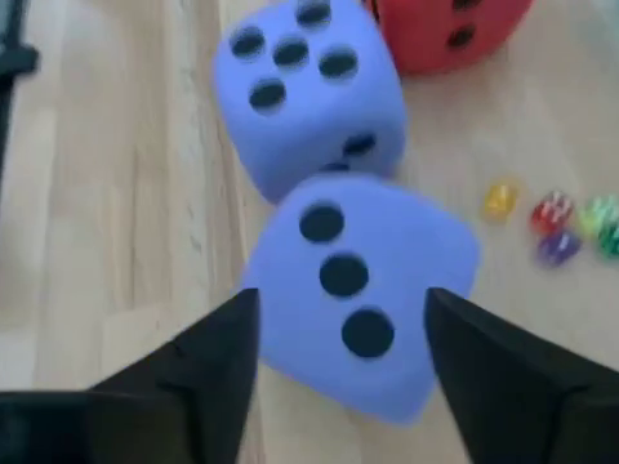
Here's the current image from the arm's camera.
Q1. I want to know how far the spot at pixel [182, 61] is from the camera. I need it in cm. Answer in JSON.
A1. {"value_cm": 30.9}

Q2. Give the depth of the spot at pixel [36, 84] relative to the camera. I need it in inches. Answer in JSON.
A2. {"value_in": 13.2}

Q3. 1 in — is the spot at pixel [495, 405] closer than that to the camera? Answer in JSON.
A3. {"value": false}

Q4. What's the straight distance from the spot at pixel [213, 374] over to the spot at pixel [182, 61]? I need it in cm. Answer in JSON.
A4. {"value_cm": 29.6}

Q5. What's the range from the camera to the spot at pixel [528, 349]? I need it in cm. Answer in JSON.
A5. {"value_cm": 7.1}

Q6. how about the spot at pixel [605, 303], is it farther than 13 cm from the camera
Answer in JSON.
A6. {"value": true}

